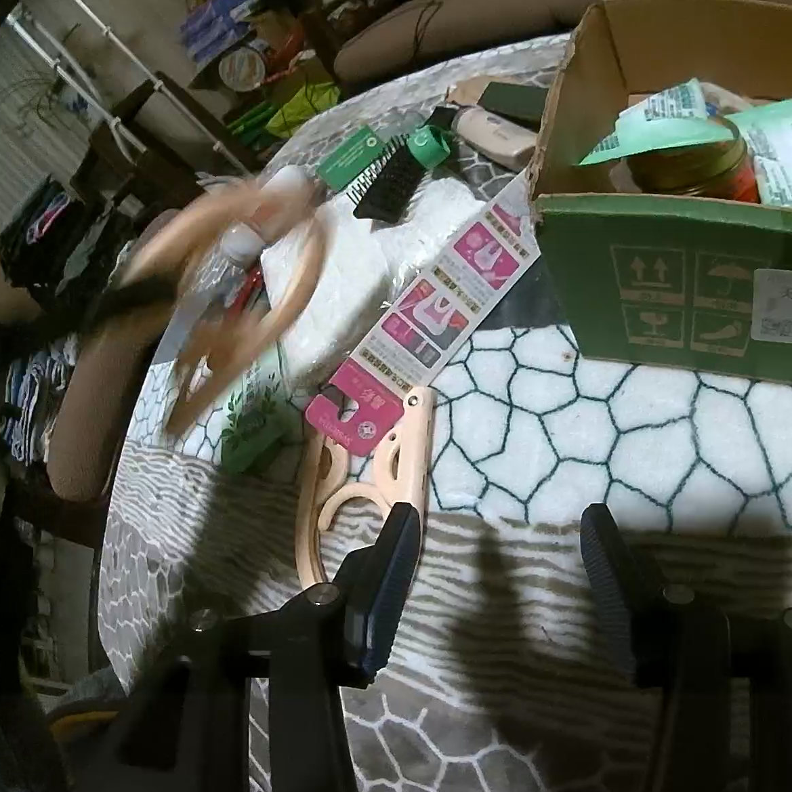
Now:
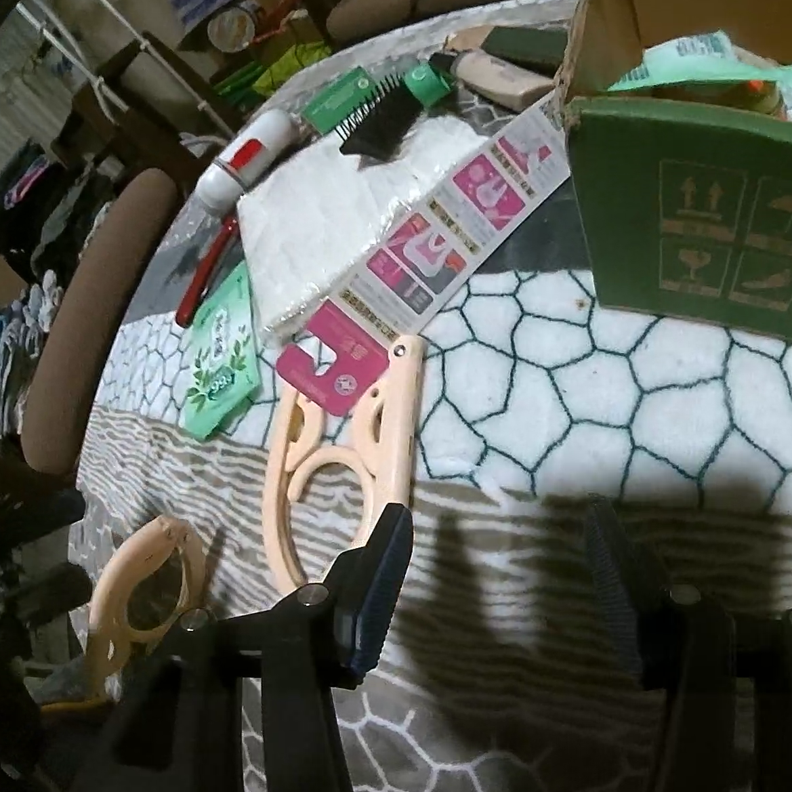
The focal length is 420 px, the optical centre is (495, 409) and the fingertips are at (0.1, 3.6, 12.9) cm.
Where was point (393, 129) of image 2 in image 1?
[400, 193]
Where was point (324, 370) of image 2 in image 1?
[347, 418]
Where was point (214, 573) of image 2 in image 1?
[249, 593]
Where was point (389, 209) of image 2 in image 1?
[399, 271]
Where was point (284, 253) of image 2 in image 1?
[308, 309]
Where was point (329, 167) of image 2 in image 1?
[344, 228]
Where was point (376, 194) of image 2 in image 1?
[387, 256]
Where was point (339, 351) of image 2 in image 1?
[360, 401]
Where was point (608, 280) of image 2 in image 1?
[586, 337]
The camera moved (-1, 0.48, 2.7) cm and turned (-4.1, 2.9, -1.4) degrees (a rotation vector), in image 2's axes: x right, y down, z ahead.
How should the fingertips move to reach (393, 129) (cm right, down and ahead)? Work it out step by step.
In image 1: (400, 193)
Lens distortion: too large to triangulate
Depth by eye ≈ 20.1 cm
Right of the camera ≈ -6.0 cm
Down from the camera ≈ -16.5 cm
Offset = (right, down, depth) - fingertips = (-6.0, -16.5, 20.1) - (0.1, 3.6, 12.9) = (-6.1, -20.1, 7.2) cm
If I closed now, would that point be between the fingertips? no
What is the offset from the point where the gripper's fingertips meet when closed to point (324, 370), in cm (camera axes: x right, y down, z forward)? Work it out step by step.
In image 1: (347, 418)
Lens distortion: too large to triangulate
Depth by eye ≈ 16.1 cm
Right of the camera ≈ -7.0 cm
Down from the camera ≈ -1.6 cm
Offset = (right, down, depth) - fingertips = (-7.0, -1.6, 16.1) - (0.1, 3.6, 12.9) = (-7.1, -5.2, 3.2) cm
If I closed now, would that point be between the fingertips? no
